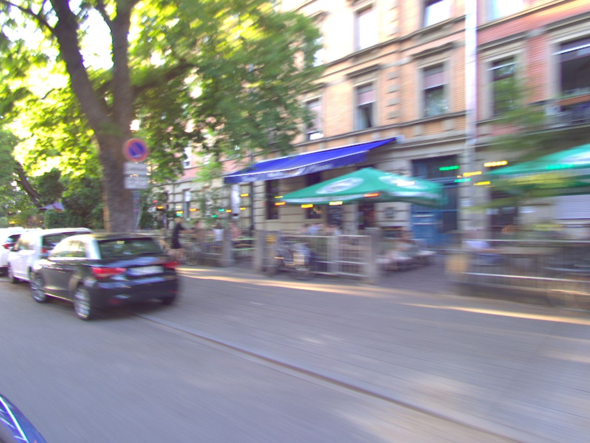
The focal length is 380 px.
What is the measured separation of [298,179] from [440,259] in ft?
28.9

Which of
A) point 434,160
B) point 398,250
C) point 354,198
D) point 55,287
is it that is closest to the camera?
point 55,287

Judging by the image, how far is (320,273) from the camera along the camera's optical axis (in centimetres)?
976

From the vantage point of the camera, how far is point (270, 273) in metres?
10.9

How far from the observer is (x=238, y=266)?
1272 centimetres

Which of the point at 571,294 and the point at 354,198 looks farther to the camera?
the point at 354,198

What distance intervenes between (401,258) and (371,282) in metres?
1.97

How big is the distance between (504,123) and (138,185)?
8.69 m

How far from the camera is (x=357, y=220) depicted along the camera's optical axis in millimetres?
17405

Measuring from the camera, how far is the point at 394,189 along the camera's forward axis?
912cm

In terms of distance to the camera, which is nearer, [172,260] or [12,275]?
[172,260]

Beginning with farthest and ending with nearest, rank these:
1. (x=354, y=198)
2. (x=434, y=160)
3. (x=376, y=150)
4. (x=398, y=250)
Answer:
1. (x=376, y=150)
2. (x=434, y=160)
3. (x=398, y=250)
4. (x=354, y=198)

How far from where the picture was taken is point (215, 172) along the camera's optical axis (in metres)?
19.8

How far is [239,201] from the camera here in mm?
23599

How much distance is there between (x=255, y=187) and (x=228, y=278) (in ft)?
40.4

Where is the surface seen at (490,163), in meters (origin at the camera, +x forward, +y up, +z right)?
(13.37, 2.02, 7.00)

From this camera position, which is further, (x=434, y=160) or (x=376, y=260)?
(x=434, y=160)

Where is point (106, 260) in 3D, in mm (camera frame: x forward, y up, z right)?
(6552, -630, -3122)

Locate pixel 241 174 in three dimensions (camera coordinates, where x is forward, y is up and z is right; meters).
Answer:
(20.02, 2.35, -2.75)

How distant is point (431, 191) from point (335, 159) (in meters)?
4.93

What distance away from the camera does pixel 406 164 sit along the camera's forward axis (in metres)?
15.6

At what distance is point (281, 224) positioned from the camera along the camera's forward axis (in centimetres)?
2078

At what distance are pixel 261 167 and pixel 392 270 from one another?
11800mm
